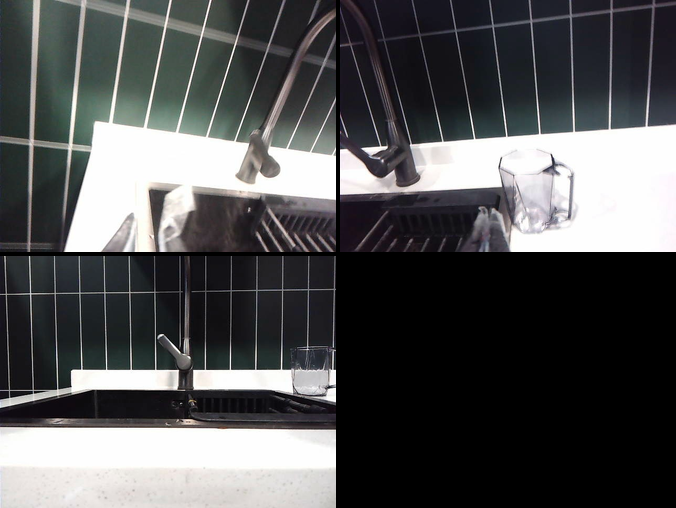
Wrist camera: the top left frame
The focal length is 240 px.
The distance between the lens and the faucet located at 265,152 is 44.9 cm.
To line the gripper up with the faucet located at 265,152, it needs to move 18.0 cm to the right.
